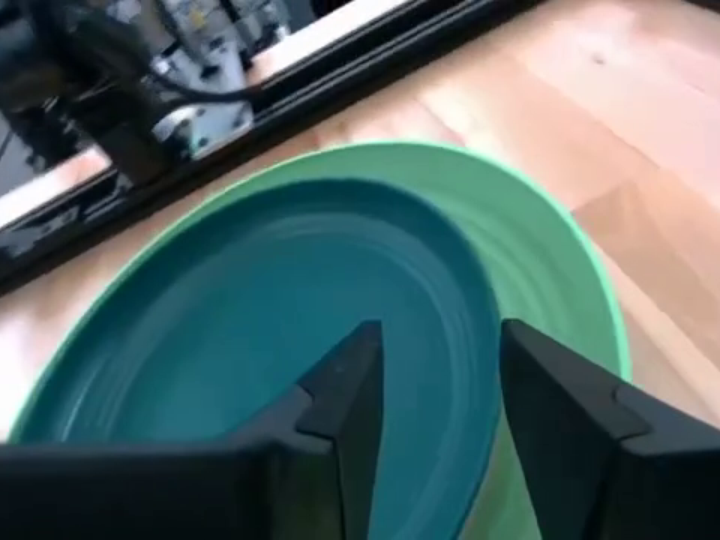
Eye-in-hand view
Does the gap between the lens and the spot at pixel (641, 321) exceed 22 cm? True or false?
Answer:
False.
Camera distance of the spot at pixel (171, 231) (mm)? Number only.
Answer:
247
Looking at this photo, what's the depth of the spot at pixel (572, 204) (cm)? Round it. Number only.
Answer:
21
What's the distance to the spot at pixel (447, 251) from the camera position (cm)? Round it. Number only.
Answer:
19
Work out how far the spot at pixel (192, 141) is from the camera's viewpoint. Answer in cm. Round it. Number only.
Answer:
37
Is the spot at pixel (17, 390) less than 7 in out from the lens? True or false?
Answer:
False.
